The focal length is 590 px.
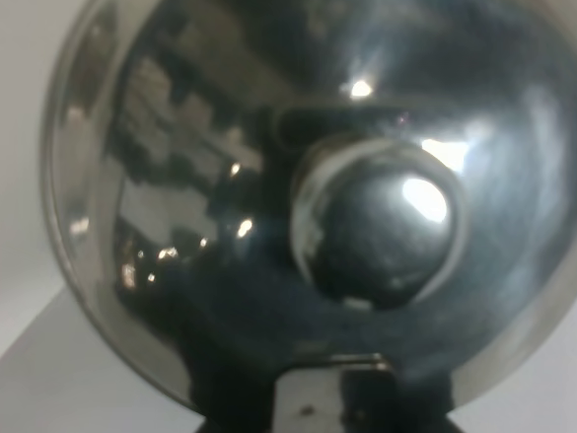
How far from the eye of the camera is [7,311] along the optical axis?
0.820 ft

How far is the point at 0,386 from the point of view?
0.28 metres

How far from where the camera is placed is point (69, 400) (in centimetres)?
31.0

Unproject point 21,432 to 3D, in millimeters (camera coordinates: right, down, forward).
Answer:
(-134, 108, 299)

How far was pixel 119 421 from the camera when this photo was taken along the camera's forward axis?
306 mm

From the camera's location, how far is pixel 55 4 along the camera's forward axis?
6.96 inches

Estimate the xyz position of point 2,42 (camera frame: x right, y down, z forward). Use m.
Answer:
(-0.080, -0.048, 0.168)

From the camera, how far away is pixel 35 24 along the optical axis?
6.86 inches

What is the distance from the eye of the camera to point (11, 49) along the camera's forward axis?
0.564 ft

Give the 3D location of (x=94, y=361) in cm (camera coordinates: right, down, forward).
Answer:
(-10.2, 7.6, 31.4)

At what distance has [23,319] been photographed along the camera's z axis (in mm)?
262

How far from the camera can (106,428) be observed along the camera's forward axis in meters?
0.31
